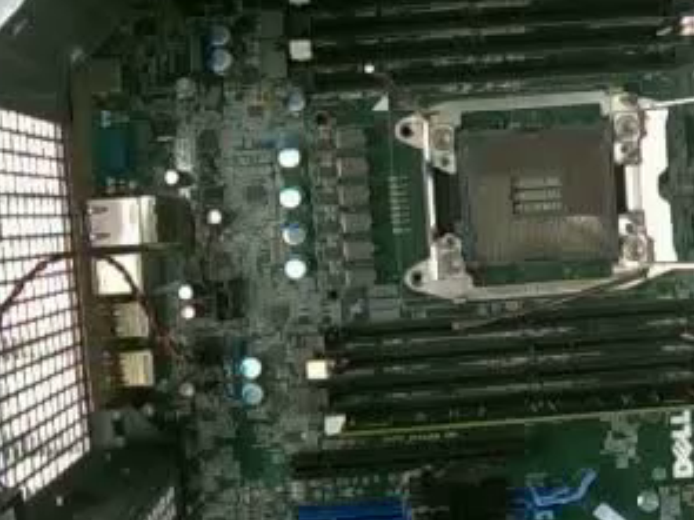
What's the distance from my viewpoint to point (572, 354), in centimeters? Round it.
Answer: It's 35 cm away.
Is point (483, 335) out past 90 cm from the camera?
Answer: No
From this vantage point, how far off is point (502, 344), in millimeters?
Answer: It's about 348 mm away.
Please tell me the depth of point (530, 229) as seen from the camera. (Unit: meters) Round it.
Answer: 0.35 m from the camera.
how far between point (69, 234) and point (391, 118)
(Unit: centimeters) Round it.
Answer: I get 12 cm.
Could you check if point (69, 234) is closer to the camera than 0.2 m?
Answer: No
